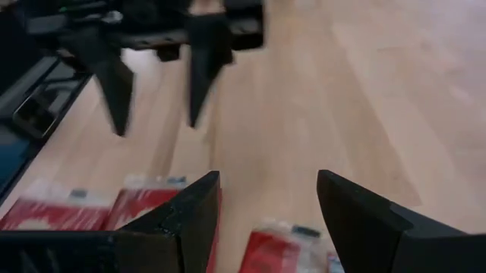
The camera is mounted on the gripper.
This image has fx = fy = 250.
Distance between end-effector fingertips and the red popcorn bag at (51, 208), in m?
Around 0.239m.
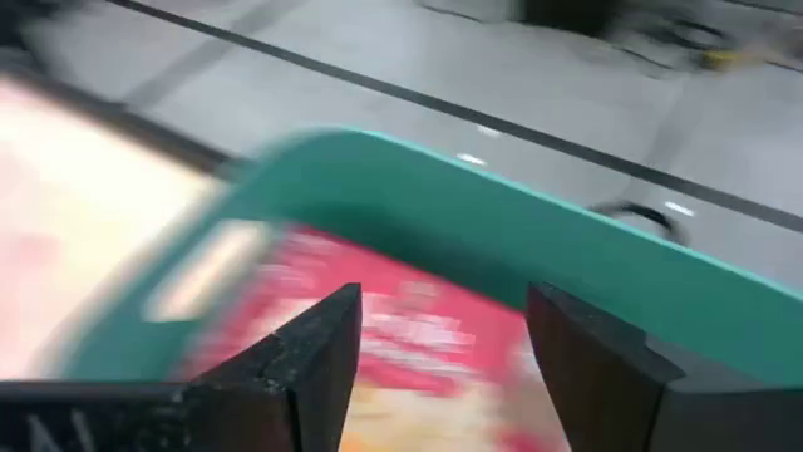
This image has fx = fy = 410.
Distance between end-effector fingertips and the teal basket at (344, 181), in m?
Around 0.128m.
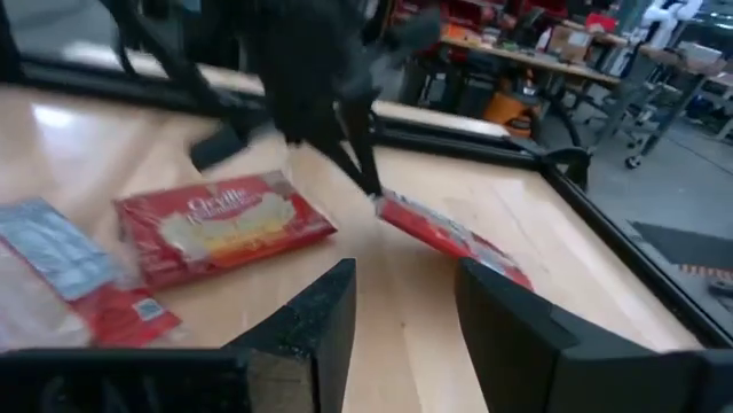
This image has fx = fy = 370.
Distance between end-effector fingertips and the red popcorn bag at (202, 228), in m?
Around 0.226m.
